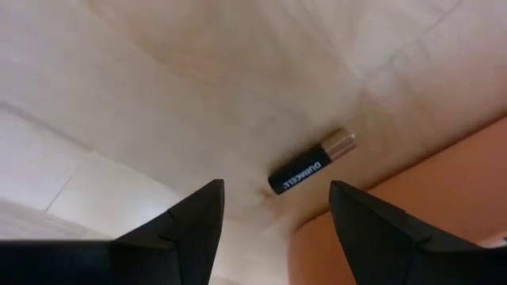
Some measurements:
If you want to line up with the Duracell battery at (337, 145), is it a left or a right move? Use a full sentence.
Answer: To grasp the Duracell battery at (337, 145), the jaws have to slide right.
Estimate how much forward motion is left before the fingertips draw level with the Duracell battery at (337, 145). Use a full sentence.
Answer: Along the gripper's pointing direction, the Duracell battery at (337, 145) lies ahead of the fingertips by 0.4 inches.
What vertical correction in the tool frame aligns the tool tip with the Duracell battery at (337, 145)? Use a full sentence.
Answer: In the eye-in-hand camera, the up/down gap between the gripper's aim and the Duracell battery at (337, 145) is 0.6 inches up.
